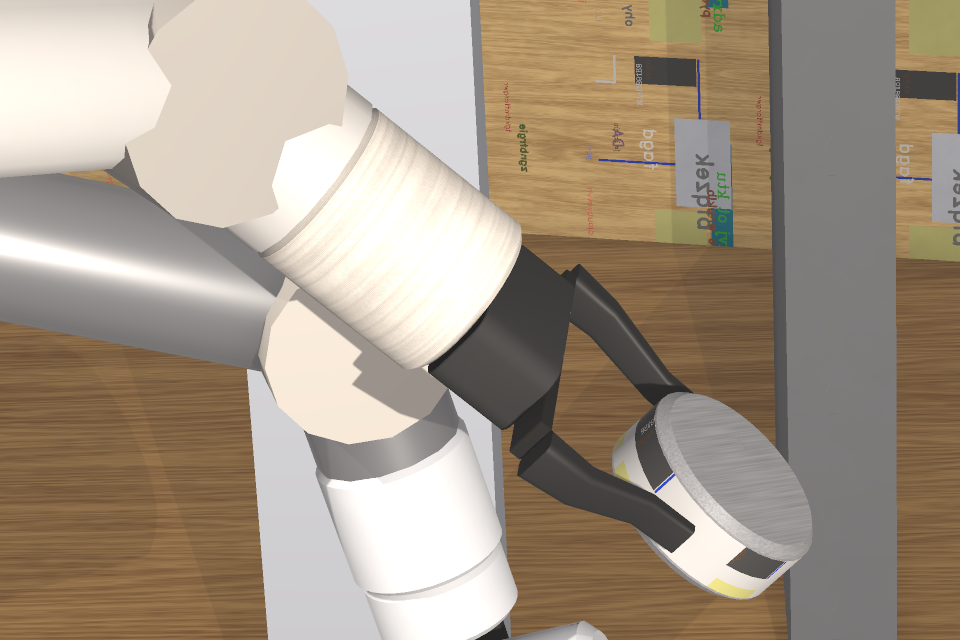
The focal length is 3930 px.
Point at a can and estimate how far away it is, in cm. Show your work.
Pixel: (718, 493)
Opposite edges: (642, 417), (781, 574)
Span in the image = √((781 - 642)² + (574 - 417)²) = 210 px
Actual span ≈ 8.4 cm
Depth = focal length · actual span / span in the image = 3930 · 8.4 / 210 = 157.2 cm
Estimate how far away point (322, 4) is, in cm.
310.4
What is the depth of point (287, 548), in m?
3.31
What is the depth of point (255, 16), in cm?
146.7
